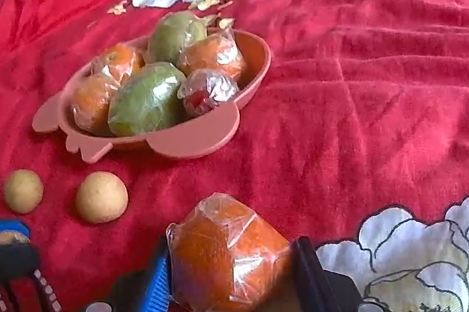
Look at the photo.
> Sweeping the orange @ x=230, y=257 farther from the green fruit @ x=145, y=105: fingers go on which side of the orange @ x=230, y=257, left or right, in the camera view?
left
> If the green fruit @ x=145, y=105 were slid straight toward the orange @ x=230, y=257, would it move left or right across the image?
right
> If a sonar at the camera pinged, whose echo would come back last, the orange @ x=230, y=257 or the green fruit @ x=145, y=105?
the green fruit
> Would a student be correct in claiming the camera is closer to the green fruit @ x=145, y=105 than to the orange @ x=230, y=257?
no
